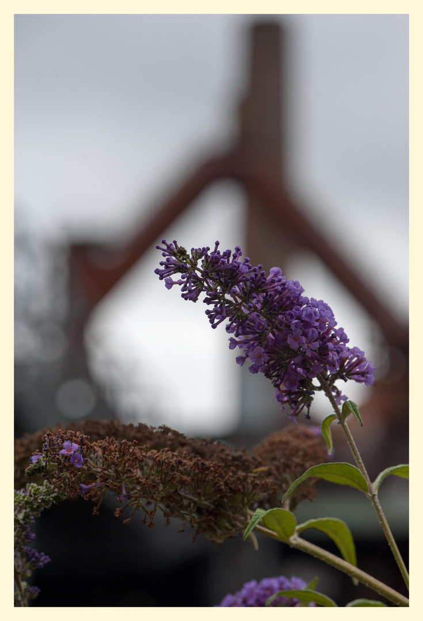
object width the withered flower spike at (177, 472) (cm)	5.1
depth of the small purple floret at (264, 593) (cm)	53.6
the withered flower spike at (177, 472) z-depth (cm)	43.5
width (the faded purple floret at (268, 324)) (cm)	5.4
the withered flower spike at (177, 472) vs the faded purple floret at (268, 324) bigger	withered flower spike
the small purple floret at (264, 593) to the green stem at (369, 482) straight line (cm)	14.4
